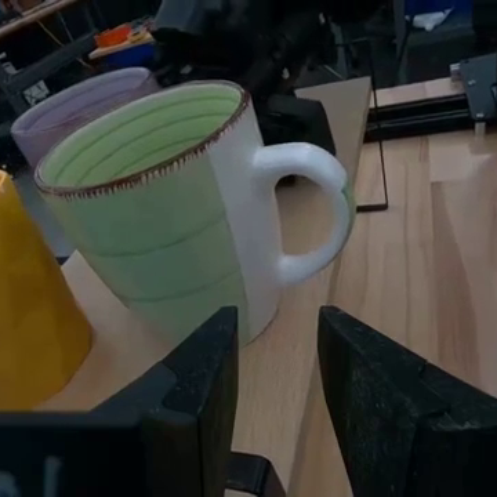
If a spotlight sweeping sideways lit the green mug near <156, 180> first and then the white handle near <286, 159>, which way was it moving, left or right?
right
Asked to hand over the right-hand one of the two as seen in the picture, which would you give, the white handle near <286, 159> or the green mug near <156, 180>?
the white handle
